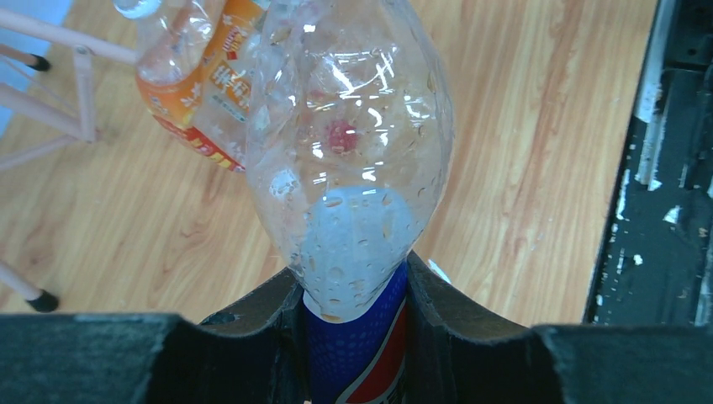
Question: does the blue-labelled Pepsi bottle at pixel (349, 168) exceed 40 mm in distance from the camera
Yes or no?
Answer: Yes.

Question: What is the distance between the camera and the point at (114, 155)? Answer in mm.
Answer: 424 mm.

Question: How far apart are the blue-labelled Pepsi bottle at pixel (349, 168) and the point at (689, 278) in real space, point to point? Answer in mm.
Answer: 318 mm.

